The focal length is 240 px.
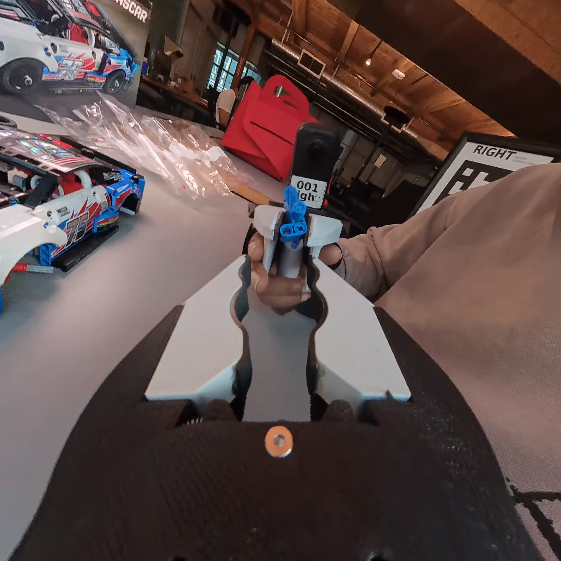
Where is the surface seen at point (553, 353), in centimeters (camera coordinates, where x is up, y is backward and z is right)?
(-5.2, -16.9, 19.5)

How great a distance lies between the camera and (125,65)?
1.584 feet

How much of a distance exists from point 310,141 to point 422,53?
423.8 centimetres

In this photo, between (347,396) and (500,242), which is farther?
(500,242)

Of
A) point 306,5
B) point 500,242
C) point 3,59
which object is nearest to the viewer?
point 500,242

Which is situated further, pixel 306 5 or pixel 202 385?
pixel 306 5

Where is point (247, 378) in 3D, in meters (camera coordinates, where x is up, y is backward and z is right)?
(-0.032, -0.077, -0.011)

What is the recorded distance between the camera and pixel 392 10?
9.108 feet

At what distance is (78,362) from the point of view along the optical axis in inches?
6.21

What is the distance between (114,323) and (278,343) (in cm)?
15.5

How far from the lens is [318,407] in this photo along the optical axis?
0.208 meters

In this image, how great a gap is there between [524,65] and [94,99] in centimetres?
466.7

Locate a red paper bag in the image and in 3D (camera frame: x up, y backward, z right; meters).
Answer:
(267, 130), at (0.566, -0.890, -0.050)

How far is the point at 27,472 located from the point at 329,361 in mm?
156

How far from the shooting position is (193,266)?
0.304 m

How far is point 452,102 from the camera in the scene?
4.569 metres

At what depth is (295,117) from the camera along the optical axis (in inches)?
34.82

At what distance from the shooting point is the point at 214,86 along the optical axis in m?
4.997
